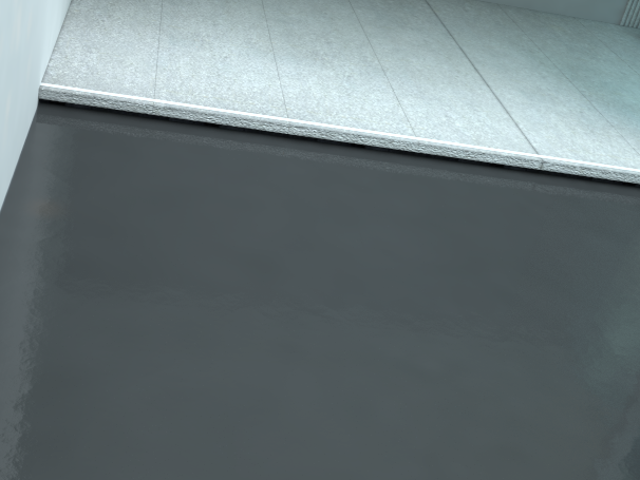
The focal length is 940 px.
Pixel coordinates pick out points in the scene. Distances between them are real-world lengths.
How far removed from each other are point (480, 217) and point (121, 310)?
1.24 m

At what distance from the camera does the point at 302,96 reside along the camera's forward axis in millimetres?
3275

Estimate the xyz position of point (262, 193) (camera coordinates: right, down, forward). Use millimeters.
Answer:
(-168, -136, 2718)

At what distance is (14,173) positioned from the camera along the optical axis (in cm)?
251

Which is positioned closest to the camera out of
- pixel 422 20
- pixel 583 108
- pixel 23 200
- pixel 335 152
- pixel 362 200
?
pixel 23 200

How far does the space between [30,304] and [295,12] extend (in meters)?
2.44

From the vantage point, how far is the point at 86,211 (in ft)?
7.95

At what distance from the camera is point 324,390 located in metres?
2.02

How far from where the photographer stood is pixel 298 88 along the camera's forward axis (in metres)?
3.34

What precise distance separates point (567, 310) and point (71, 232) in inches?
51.5

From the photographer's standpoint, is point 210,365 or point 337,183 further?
point 337,183

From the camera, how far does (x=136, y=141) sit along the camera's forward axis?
9.28 ft

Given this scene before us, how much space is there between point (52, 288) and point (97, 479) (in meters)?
0.58

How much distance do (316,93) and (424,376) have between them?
4.83ft

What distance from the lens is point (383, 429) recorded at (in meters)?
1.95

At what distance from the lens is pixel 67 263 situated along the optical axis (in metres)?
2.21

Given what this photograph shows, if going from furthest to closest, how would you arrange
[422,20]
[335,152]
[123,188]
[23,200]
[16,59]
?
[422,20]
[335,152]
[123,188]
[23,200]
[16,59]

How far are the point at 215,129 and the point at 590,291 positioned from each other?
4.14 feet

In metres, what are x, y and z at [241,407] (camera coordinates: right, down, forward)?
(-0.16, 0.34, 1.91)

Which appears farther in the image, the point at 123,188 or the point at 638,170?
the point at 638,170

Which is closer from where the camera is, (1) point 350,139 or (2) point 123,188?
(2) point 123,188

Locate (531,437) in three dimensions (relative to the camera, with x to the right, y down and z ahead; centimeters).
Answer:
(45, 42, 204)

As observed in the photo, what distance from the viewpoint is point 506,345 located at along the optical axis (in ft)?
7.60
